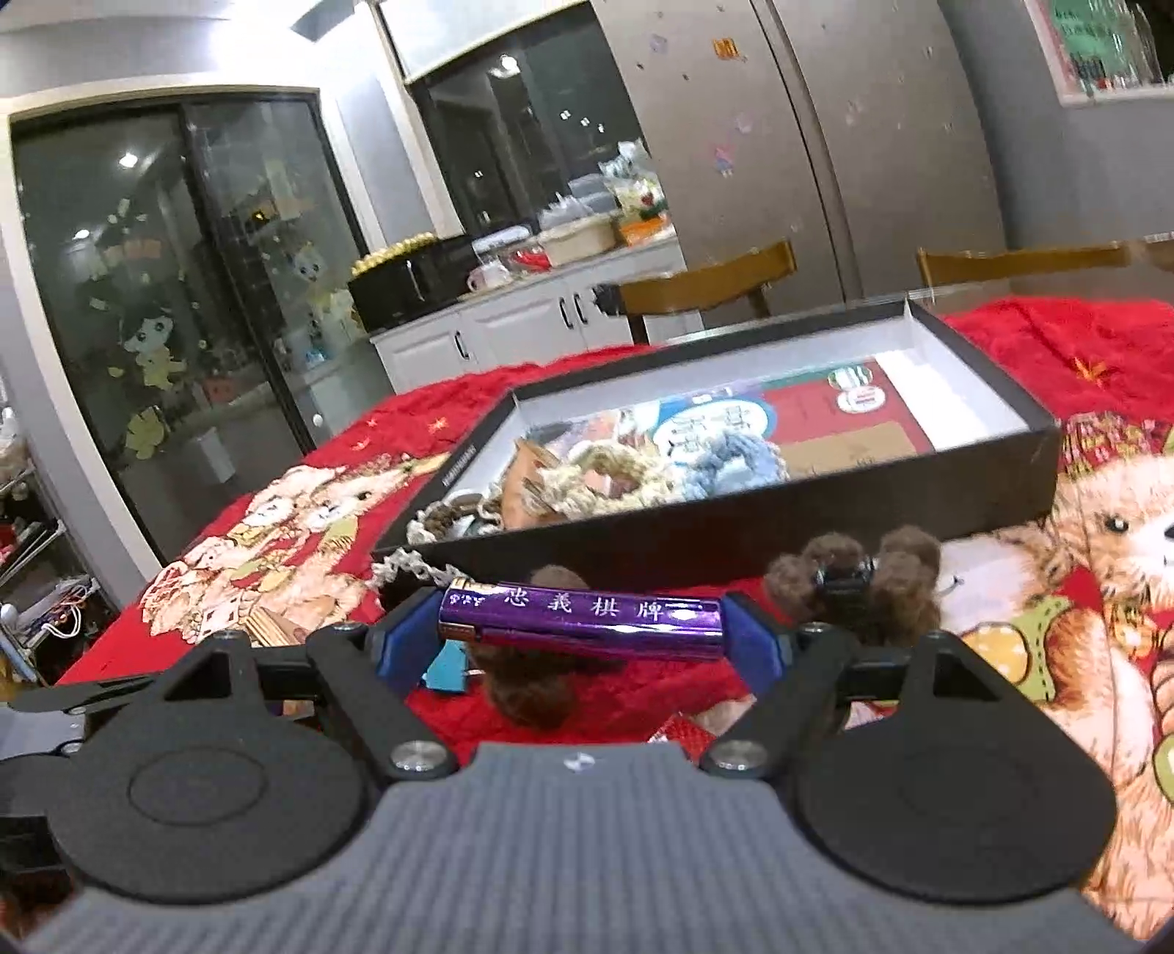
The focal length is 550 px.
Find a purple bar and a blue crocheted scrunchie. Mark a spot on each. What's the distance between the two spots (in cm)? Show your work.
Purple bar: at (564, 621), depth ≈ 13.2 cm
Blue crocheted scrunchie: at (735, 461), depth ≈ 26.6 cm
Difference in the image plane ≈ 9.0 cm
Depth difference = 26.6 - 13.2 = 13.4 cm
Straight-line distance = √(difference in the image plane² + depth difference²) = √(9.0² + 13.4²) = 16.1 cm
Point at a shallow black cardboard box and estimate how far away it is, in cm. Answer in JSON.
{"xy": [1000, 481], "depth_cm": 16.6}
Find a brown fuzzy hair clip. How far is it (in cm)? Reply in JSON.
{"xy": [886, 597], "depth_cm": 13.4}
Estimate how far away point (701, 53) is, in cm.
108.3
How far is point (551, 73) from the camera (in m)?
1.897
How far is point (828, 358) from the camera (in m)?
0.358
